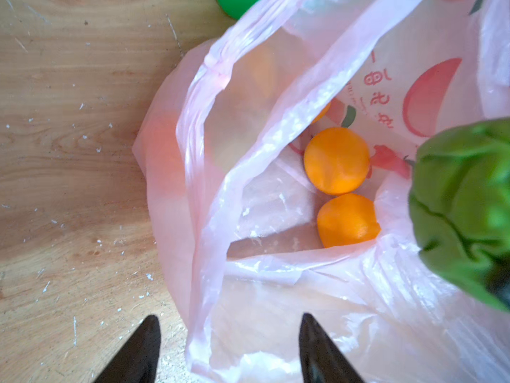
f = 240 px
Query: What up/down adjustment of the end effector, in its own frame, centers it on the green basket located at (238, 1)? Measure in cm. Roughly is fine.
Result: Move 15 cm up.
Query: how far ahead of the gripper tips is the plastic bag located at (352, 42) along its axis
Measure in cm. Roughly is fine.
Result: 7 cm from the fingertips.
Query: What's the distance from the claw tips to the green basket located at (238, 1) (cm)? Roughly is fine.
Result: 35 cm.
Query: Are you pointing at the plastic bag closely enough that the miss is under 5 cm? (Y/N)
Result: N
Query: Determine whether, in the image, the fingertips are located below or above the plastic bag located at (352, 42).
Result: In the image, the fingertips are below the plastic bag located at (352, 42).
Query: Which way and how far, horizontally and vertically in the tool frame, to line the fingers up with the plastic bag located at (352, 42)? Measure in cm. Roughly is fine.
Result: Go 6 cm right and 10 cm up.
